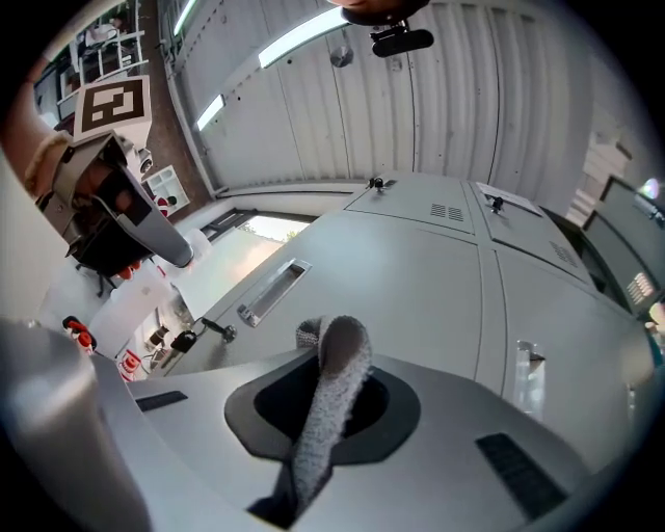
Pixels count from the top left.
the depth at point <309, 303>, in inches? approx. 6.6 inches
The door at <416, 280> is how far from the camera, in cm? approx. 16.7 centimetres
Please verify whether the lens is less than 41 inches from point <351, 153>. no
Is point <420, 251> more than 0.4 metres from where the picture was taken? no
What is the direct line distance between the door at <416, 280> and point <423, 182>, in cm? approx. 42.5 centimetres
